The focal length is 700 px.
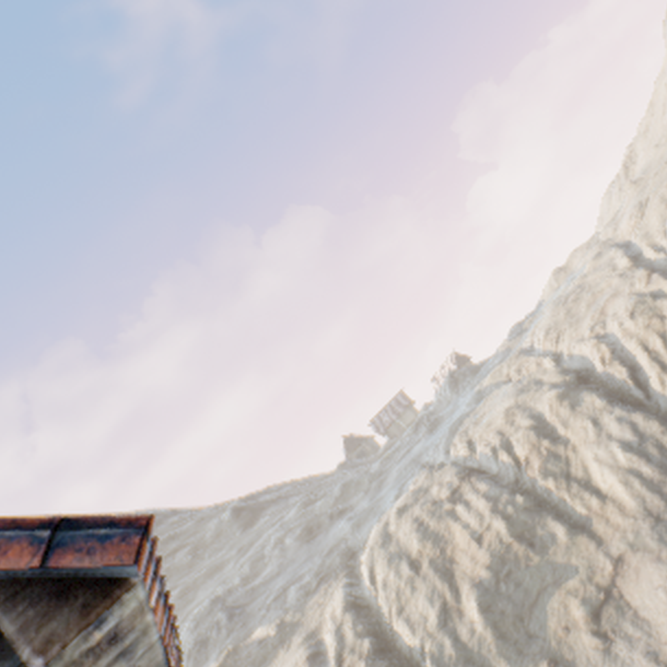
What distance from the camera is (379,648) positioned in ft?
121

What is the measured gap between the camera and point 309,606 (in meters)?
48.5

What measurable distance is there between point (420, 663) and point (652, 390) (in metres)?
16.1

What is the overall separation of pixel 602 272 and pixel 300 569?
30731 millimetres

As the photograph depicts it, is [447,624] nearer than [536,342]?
Yes

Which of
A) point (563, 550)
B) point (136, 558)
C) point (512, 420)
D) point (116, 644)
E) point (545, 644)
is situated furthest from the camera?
point (512, 420)

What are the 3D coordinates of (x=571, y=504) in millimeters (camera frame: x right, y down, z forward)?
(11221, 7622, 32898)

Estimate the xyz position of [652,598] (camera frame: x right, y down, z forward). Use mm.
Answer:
(11626, 9271, 25703)

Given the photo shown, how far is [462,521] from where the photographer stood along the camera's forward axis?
126 feet

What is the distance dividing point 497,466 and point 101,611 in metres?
42.2

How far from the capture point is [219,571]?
76.1 metres

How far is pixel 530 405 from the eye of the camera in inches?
1653

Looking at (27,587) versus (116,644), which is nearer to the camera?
(27,587)

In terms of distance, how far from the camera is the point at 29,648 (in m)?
1.76

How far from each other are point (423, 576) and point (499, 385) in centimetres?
1988

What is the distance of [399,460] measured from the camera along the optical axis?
222 ft

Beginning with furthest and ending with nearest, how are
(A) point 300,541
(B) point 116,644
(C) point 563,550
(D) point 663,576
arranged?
(A) point 300,541 > (C) point 563,550 > (D) point 663,576 > (B) point 116,644

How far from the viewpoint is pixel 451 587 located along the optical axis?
3512 centimetres

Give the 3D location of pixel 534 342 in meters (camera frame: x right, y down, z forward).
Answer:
(15.60, 0.50, 52.65)

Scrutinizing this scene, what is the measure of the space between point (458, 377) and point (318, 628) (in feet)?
118

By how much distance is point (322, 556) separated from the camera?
55.3 metres

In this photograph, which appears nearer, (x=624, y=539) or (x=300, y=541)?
(x=624, y=539)

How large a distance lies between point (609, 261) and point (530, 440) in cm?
1872
